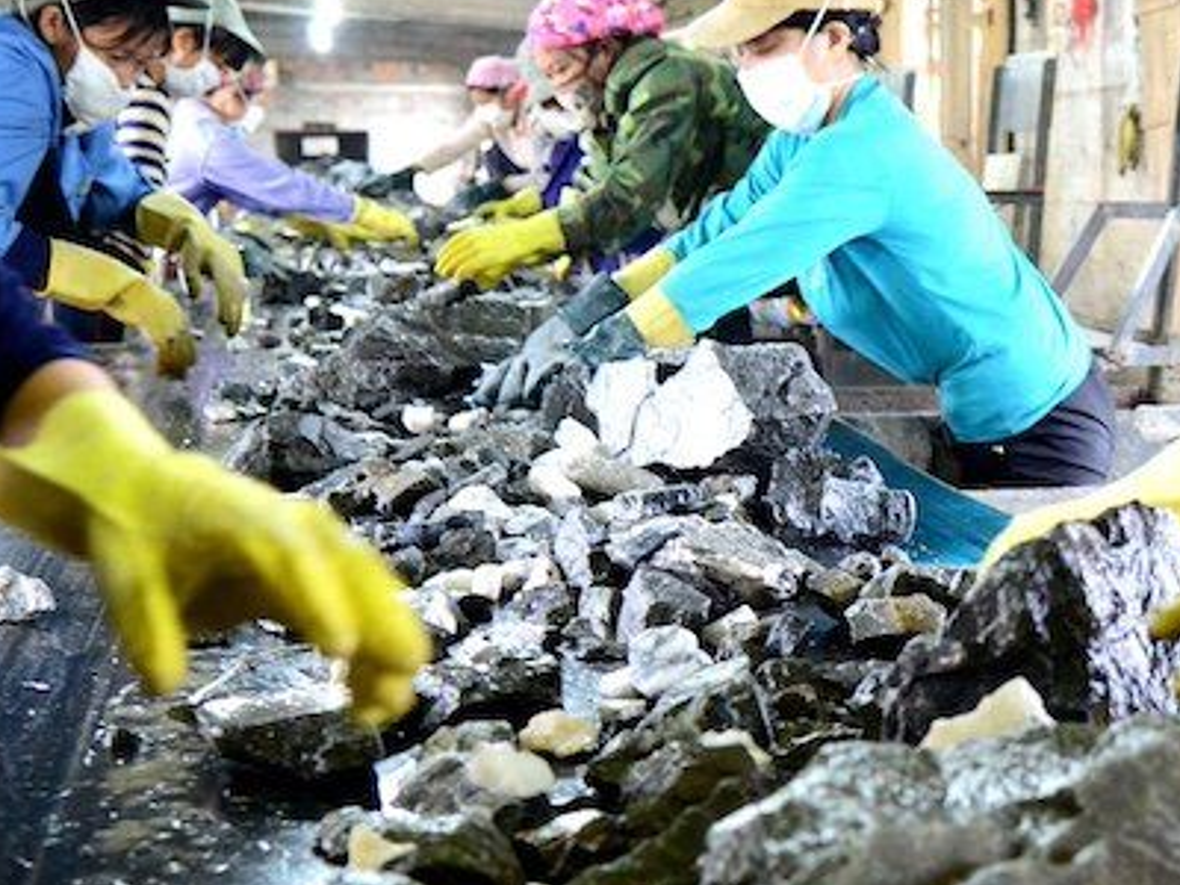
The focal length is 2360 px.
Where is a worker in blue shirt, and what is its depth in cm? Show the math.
Position in the image: (854, 234)
Edges: (682, 33), (1087, 482)
Size in the image = √((1087 - 682)² + (482 - 33)²) = 605 px
Actual size ≈ 68.8 cm
Distance = focal length × actual size / size in the image = 2360 × 68.8 / 605 = 268.4 cm
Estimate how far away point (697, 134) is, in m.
3.79
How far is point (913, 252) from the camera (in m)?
2.65
